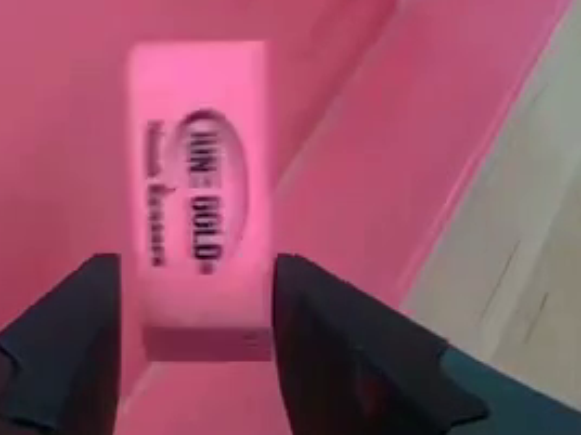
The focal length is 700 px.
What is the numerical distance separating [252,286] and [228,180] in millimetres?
15

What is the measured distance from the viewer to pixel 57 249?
158 millimetres

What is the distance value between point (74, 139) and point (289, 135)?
0.059 meters

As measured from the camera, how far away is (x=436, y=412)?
2.63 inches

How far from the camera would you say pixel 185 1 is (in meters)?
0.187

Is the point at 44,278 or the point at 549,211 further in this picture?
the point at 549,211

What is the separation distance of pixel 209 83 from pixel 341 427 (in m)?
0.047

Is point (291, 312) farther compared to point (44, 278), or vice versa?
point (44, 278)

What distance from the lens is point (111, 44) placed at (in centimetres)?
17.4

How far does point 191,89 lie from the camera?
0.096 metres

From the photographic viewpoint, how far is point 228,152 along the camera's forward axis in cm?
9.7

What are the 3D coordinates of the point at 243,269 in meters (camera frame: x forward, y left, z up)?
(0.098, 0.007, -0.007)

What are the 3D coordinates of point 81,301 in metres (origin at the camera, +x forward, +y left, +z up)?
(0.084, 0.026, -0.010)

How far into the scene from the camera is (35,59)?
0.164 meters

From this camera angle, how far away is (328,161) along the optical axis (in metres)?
0.192

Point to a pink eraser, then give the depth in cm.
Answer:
[200, 215], 9.7 cm

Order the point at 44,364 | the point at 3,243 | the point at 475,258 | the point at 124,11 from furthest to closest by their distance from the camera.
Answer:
the point at 475,258, the point at 124,11, the point at 3,243, the point at 44,364
